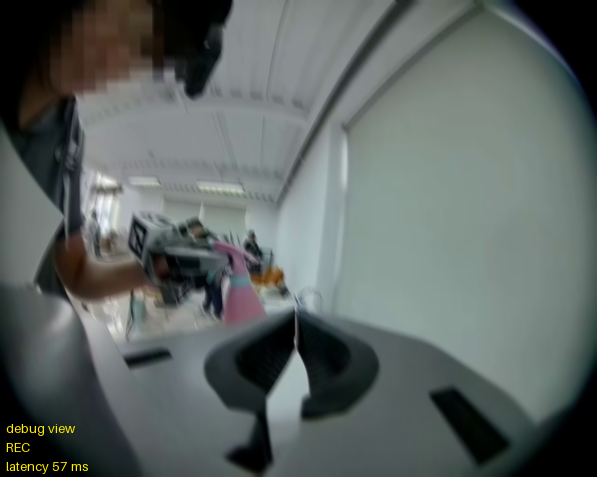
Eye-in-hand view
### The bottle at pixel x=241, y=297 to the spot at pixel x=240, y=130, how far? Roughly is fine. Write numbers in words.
Two hundred twenty-eight centimetres

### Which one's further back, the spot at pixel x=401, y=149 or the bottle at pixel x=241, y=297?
The spot at pixel x=401, y=149

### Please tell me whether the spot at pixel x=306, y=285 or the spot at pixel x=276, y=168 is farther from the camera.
The spot at pixel x=276, y=168

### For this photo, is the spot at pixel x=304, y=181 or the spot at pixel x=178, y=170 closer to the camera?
The spot at pixel x=304, y=181

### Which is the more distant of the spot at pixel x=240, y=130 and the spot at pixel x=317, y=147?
The spot at pixel x=240, y=130

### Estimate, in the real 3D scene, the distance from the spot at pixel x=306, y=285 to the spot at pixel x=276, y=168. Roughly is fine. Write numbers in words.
Two hundred thirty-five centimetres

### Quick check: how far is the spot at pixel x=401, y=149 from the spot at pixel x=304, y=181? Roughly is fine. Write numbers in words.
One hundred thirty-three centimetres

